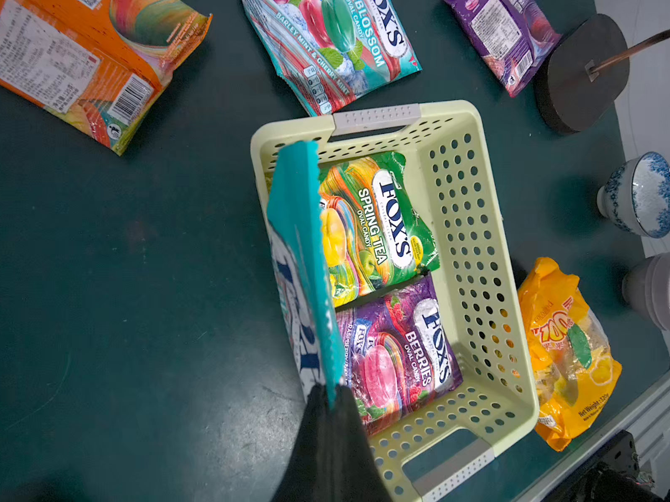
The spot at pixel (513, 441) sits 0.260 m from the camera.
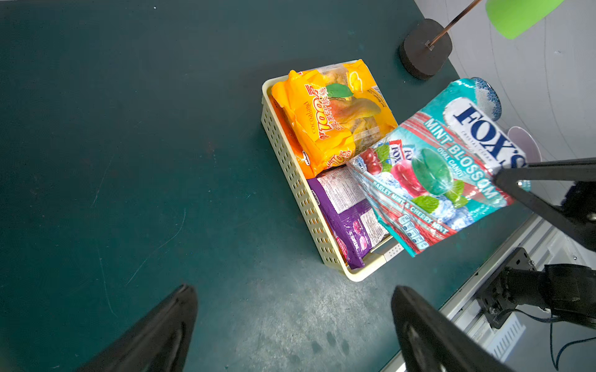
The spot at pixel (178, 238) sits 0.293 m from the camera.
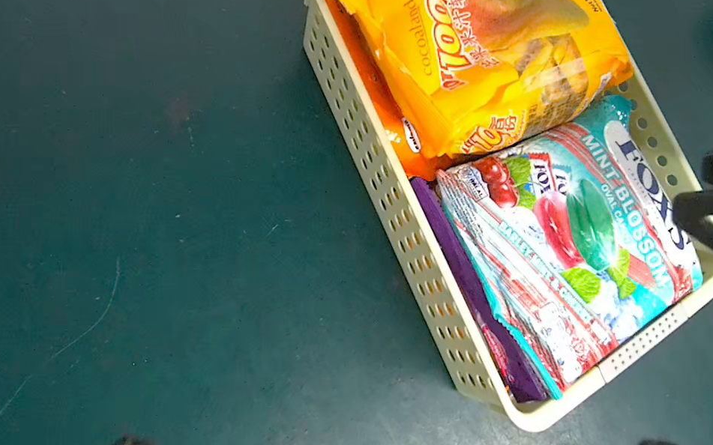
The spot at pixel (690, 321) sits 0.408 m from the camera.
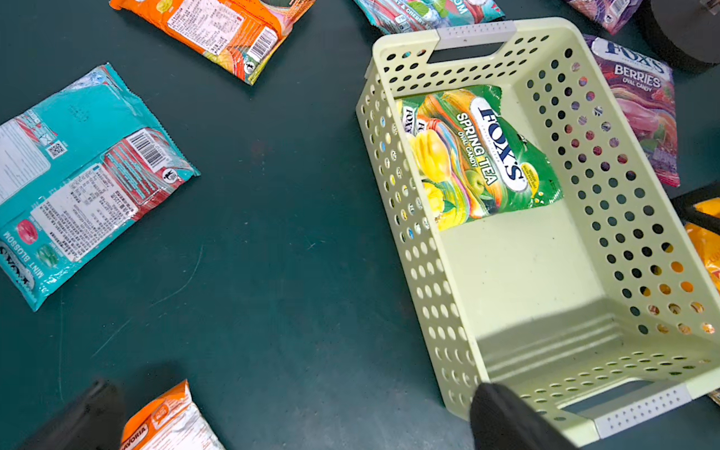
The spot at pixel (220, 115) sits 0.322 m from the camera.
